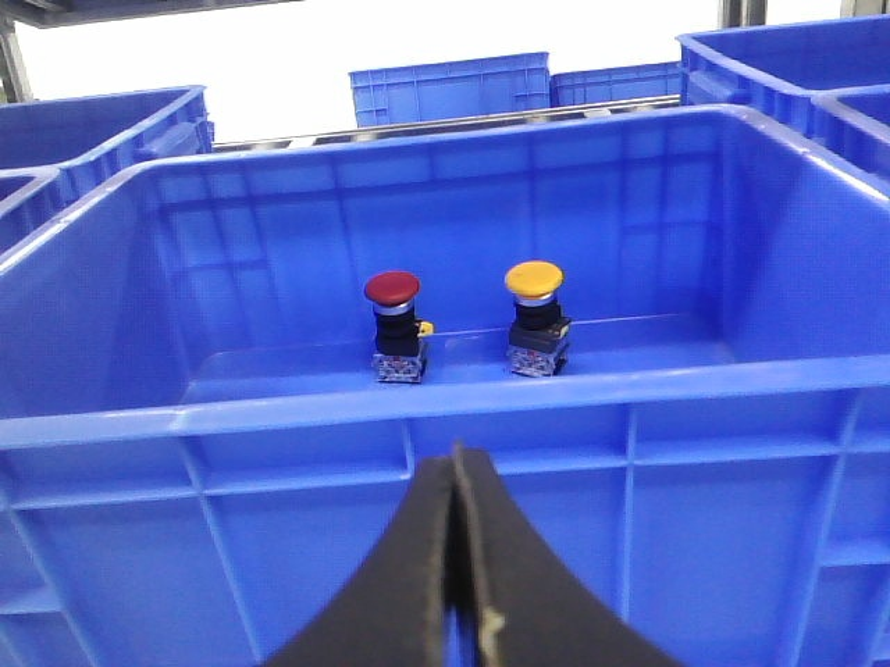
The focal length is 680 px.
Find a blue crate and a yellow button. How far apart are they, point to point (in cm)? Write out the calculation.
Blue crate: pixel (502, 84), depth: about 151.4 cm
Yellow button: pixel (536, 278), depth: about 45.6 cm
Difference in the image plane: about 49.4 cm
Depth difference = 151.4 - 45.6 = 105.8 cm
Total distance = sqrt(difference in the image plane^2 + depth difference^2) = sqrt(49.4^2 + 105.8^2) = 116.8 cm
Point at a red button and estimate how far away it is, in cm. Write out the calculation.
Position in the image: (391, 288)
Edges: (365, 289), (419, 289)
Size in pixels = 419 - 365 = 54 px
Real size: about 3.8 cm
Distance = focal length * real size / size in pixels = 680 * 3.8 / 54 = 47.9 cm
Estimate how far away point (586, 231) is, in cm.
50.8
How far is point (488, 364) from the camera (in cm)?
51.2
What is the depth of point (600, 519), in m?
0.231
